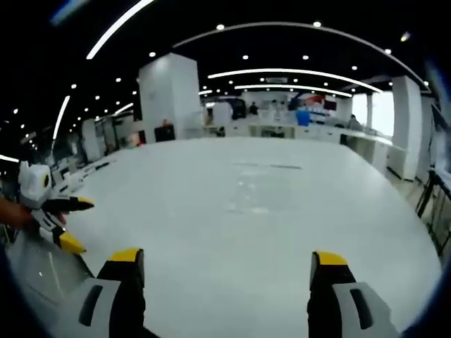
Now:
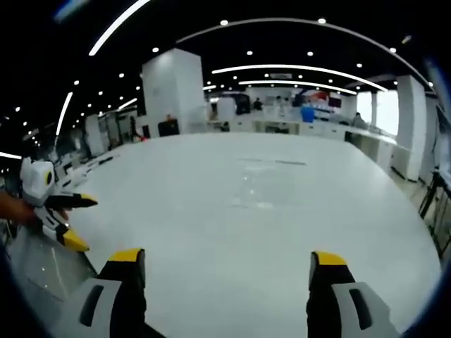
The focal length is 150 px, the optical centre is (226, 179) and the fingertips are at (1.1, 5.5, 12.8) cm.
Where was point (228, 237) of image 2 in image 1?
[224, 242]
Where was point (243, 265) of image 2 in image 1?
[239, 269]
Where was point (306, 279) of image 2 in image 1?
[307, 279]
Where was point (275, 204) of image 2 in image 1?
[271, 209]
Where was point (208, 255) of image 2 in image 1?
[204, 259]
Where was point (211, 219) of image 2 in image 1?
[207, 224]
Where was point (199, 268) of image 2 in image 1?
[195, 272]
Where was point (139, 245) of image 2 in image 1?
[137, 245]
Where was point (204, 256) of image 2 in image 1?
[201, 260]
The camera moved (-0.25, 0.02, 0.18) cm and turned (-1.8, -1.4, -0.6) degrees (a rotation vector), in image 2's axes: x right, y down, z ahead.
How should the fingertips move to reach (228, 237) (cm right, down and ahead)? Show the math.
In image 1: (224, 242)
Lens distortion: small
Corrected for the turn = (224, 242) rotated by (1.8, 1.4, 0.6) degrees = (227, 237)
Shift in x = 227 - 228 = -1 px, too small to triangulate
Depth by eye ~ 24.7 cm
Right of the camera ~ 0.5 cm
Down from the camera ~ 10.3 cm
From the fingertips = (right, down, depth) - fingertips = (0.5, 10.3, 24.7) - (1.1, 5.5, 12.8) = (-0.6, 4.8, 11.9) cm
If I closed now, would that point be between the fingertips? no
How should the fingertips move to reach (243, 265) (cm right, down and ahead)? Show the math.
In image 1: (239, 269)
Lens distortion: too large to triangulate
Depth by eye ~ 19.2 cm
Right of the camera ~ 2.6 cm
Down from the camera ~ 12.8 cm
From the fingertips = (right, down, depth) - fingertips = (2.6, 12.8, 19.2) - (1.1, 5.5, 12.8) = (1.5, 7.3, 6.4) cm
If I closed now, would that point be between the fingertips? no
